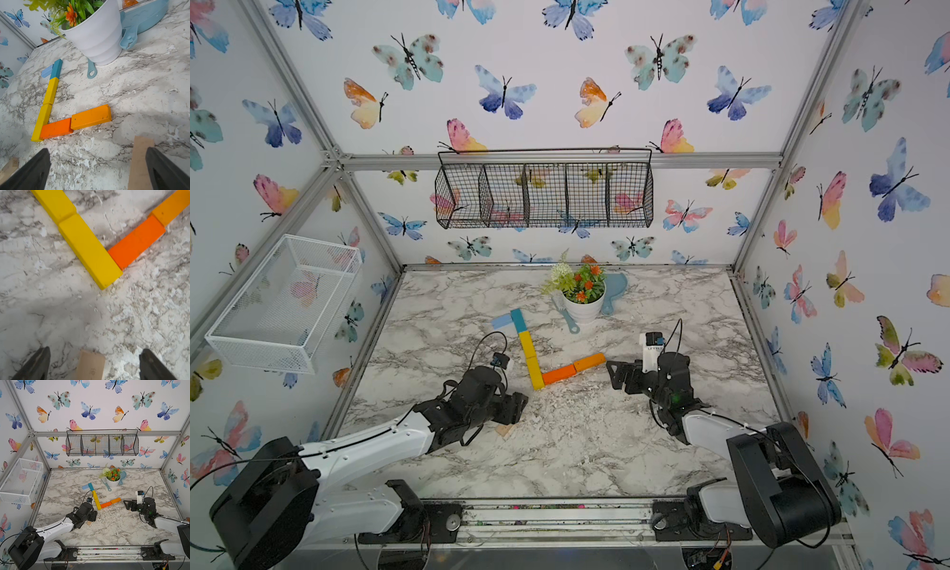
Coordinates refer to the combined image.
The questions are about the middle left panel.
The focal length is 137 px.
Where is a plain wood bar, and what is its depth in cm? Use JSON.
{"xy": [89, 373], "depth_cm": 13.6}
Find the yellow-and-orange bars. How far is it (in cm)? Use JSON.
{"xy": [89, 251], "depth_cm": 15.9}
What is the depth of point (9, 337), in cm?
13.8
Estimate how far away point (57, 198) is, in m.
0.167
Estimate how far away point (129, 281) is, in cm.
17.6
